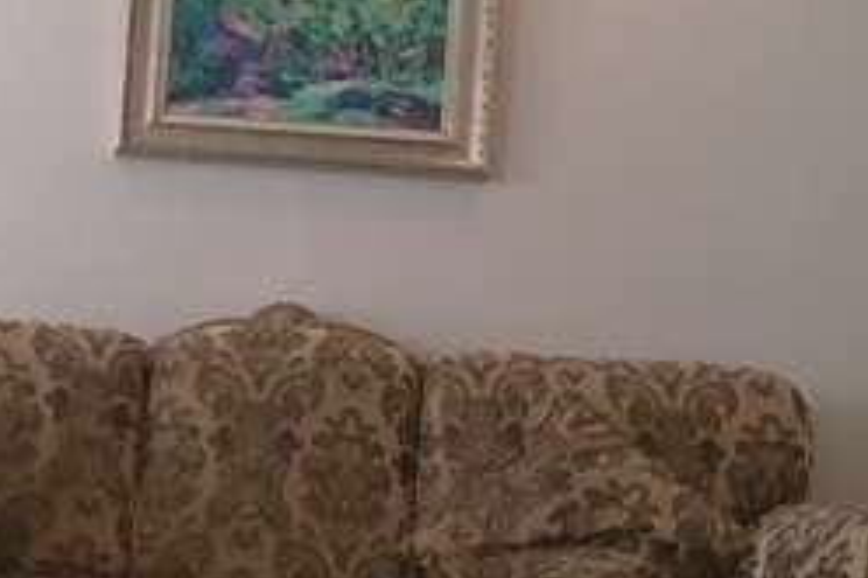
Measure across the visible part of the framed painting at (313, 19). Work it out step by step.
Actual size ≈ 77.5 cm
Edges: (133, 7), (499, 32)
Size in the image = √((499 - 133)² + (32 - 7)²) = 367 px
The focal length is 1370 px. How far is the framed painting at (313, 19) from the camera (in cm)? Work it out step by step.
Depth = focal length · actual size / size in the image = 1370 · 77.5 / 367 = 289.3 cm
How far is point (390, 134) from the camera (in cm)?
288.1
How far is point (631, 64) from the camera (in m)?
2.92
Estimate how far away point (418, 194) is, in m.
2.88
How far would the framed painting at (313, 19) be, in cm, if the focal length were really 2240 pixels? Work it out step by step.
Depth = focal length · actual size / size in the image = 2240 · 77.5 / 367 = 473.0 cm
